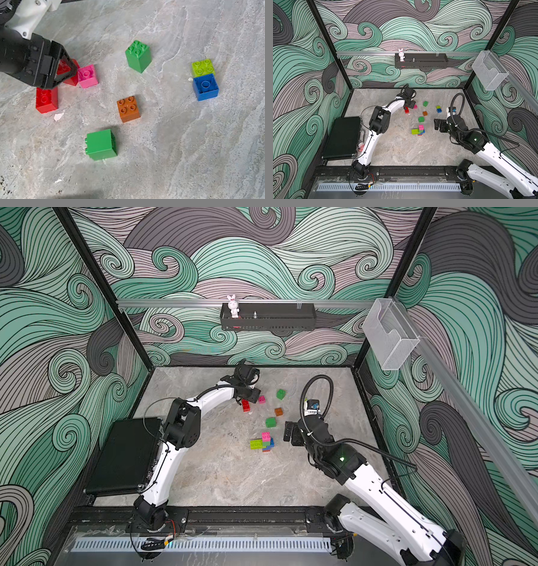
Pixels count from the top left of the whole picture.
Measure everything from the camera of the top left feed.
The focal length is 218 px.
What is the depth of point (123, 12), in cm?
51.3
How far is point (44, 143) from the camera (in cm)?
38.2
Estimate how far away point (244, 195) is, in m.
0.296
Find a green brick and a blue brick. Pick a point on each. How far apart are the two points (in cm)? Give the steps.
Green brick: at (101, 144), depth ~ 33.1 cm
Blue brick: at (206, 87), depth ~ 35.7 cm
Gap in the image plane ~ 18.9 cm
Depth gap = 35.7 - 33.1 = 2.6 cm
Distance = sqrt(gap in the image plane**2 + depth gap**2) = sqrt(18.9**2 + 2.6**2) = 19.1 cm
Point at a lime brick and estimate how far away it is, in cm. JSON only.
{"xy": [202, 67], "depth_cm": 37.7}
